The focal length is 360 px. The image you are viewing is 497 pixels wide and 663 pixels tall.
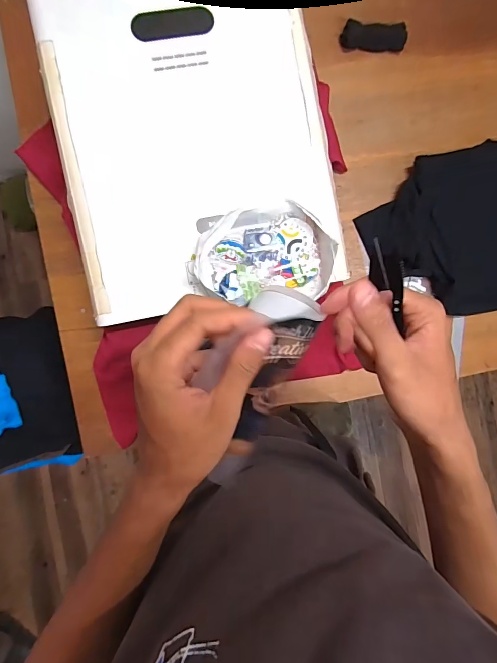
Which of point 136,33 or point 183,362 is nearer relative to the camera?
point 183,362

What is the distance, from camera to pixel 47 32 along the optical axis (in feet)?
1.749

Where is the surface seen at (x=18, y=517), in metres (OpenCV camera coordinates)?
(-0.915, 0.741, 1.448)

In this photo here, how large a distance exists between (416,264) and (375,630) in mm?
651

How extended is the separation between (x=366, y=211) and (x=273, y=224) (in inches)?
11.75

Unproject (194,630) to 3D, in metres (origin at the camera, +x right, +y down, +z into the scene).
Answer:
(-0.032, 0.179, 0.218)

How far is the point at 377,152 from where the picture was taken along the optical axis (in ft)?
2.467

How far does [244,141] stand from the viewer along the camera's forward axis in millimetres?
572

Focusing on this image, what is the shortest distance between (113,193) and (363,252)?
1.581 feet

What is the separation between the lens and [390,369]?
0.766 ft

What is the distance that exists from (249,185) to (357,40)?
0.442 metres

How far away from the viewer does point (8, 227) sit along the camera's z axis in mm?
1483

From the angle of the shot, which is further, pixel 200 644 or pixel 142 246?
pixel 142 246

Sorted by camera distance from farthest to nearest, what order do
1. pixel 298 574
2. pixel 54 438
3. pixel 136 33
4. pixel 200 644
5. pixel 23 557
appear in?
pixel 23 557 > pixel 54 438 > pixel 136 33 > pixel 298 574 > pixel 200 644

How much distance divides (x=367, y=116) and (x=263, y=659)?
0.866 metres

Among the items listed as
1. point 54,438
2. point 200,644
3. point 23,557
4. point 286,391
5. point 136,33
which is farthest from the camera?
point 23,557

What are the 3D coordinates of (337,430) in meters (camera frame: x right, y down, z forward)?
(0.159, 0.177, 0.650)

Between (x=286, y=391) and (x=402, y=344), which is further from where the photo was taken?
(x=286, y=391)

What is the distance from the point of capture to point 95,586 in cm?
27.0

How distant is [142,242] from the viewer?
569mm

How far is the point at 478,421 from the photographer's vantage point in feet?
5.299

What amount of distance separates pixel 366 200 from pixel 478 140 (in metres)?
0.296

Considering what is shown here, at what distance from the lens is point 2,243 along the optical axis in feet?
4.860
